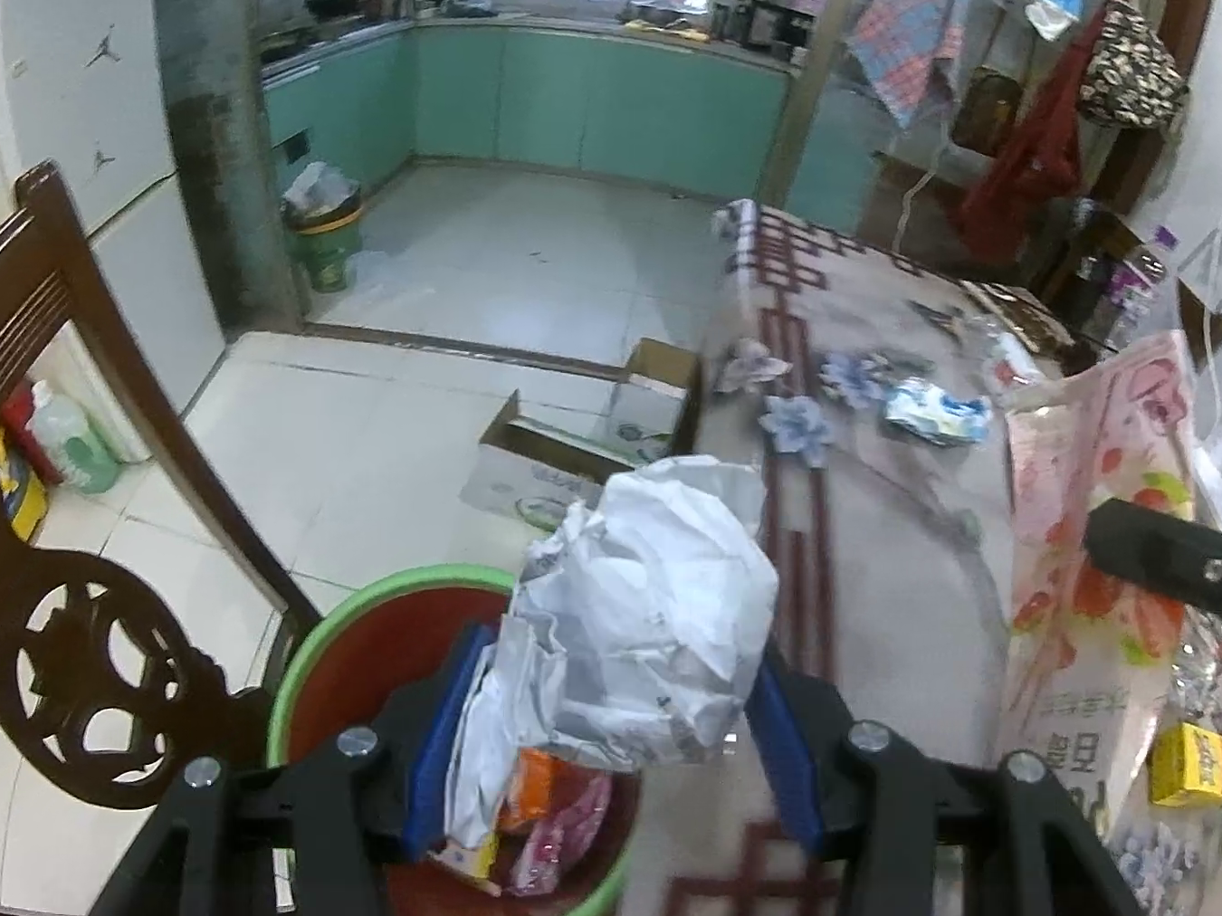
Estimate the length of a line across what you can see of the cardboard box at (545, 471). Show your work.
Real size ≈ 20.3 cm
Edges: (519, 518), (568, 433)
Apparent size = √((568 − 519)² + (518 − 433)²) = 98 px
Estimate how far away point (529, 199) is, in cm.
209.5
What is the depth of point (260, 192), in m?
1.08
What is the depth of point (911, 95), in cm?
68.8
